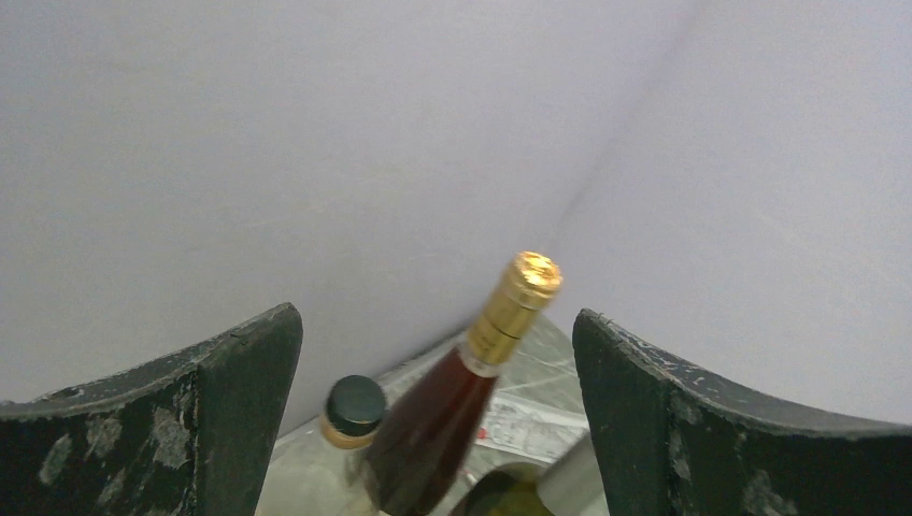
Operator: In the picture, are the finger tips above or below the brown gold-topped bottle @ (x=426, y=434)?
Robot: above
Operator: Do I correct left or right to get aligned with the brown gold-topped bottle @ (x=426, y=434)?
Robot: left
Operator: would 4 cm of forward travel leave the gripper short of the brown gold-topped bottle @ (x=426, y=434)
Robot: no
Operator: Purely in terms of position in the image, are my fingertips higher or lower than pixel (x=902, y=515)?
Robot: higher
